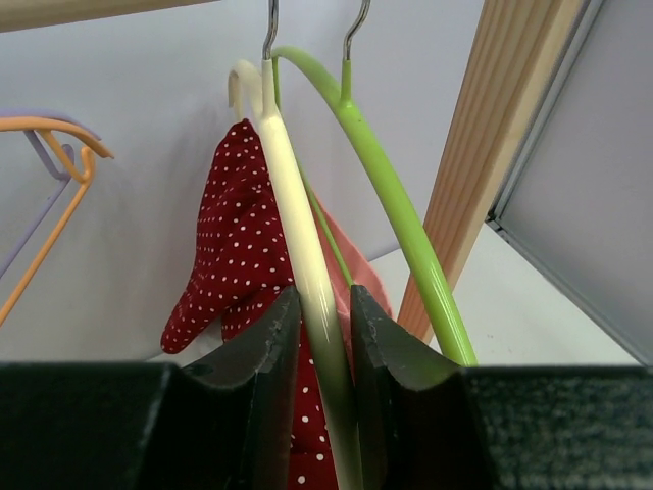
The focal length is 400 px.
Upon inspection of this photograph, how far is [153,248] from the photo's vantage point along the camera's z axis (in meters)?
0.480

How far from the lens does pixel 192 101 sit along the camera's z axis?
15.12 inches

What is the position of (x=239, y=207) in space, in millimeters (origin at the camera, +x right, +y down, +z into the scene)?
(-69, -31, 304)

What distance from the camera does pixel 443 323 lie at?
141mm

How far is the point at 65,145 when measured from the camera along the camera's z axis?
0.303 m

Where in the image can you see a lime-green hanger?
(388, 184)

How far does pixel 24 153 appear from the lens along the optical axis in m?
0.336

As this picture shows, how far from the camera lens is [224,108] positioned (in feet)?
1.333

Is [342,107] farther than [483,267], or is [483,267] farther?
[483,267]

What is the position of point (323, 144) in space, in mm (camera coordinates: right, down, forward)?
(-8, -131, 503)

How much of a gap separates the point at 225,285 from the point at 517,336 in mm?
555

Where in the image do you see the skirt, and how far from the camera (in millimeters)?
[240,235], 293 millimeters

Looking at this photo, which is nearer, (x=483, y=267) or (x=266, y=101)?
(x=266, y=101)

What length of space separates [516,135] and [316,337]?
190 mm

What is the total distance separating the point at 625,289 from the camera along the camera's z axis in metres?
0.685

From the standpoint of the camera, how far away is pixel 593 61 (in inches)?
23.57

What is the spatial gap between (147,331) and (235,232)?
36.5 cm

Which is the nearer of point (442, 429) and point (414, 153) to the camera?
point (442, 429)

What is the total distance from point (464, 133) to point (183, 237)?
36.1 centimetres
